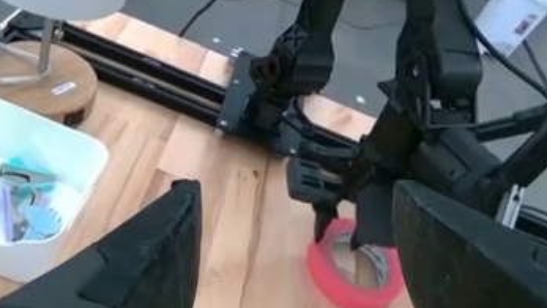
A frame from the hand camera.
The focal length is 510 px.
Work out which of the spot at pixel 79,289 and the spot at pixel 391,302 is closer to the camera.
the spot at pixel 79,289
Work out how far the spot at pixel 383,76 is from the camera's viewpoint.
about 2921 mm
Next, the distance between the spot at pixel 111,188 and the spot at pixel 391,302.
about 367 mm
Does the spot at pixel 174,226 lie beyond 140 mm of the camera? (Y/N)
N
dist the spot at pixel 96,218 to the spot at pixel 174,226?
about 511 mm
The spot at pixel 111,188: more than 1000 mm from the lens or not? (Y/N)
N
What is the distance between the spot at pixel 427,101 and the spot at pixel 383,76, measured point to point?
about 2532 mm
